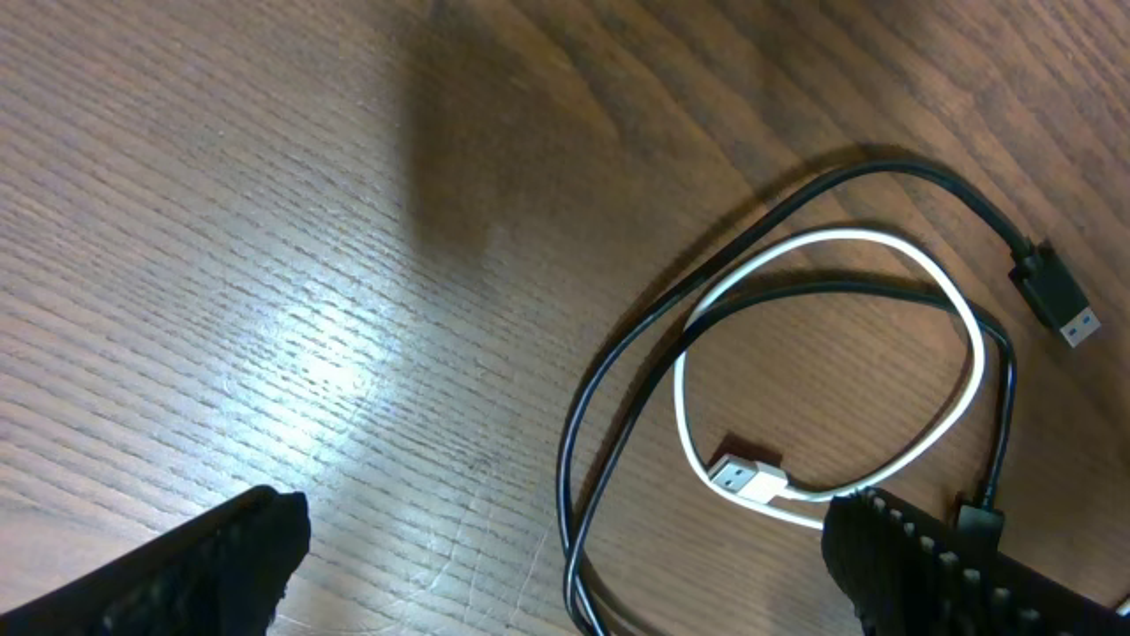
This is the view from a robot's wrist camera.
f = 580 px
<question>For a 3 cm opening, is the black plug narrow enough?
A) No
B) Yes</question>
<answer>B</answer>
